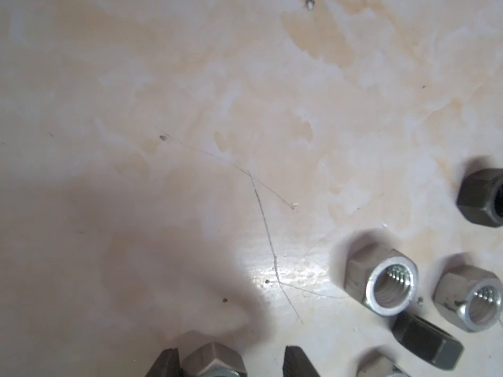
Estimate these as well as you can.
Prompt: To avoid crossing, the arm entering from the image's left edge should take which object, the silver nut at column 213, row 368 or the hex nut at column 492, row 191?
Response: the silver nut

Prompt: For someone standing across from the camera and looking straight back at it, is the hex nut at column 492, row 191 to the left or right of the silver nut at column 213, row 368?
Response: left

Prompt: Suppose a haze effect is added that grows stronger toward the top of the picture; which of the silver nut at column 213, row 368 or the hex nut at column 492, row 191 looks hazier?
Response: the hex nut

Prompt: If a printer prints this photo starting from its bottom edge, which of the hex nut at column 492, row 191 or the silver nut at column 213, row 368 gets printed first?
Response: the silver nut

